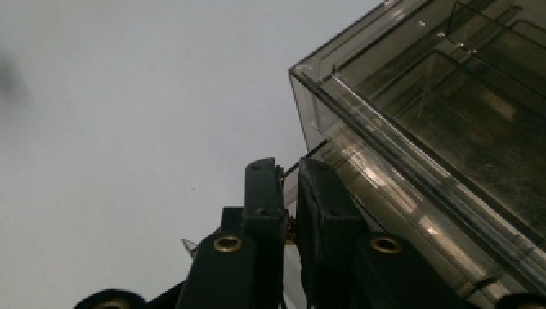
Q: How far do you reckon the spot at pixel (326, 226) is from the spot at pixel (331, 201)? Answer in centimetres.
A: ~0.8 centimetres
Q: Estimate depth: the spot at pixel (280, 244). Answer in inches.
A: ~3.1 inches
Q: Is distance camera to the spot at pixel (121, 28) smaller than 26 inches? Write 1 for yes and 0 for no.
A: 1
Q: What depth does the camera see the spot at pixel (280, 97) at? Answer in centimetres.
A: ~23.6 centimetres
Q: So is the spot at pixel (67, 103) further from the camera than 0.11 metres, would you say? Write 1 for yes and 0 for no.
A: 1
